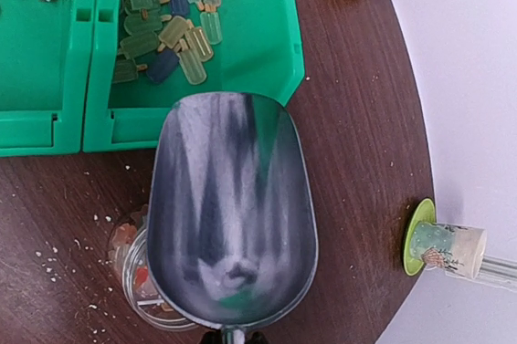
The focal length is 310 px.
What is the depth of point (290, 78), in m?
0.178
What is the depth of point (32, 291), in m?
0.192
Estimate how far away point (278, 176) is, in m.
0.110
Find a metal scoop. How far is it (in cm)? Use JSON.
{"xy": [234, 240], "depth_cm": 9.8}
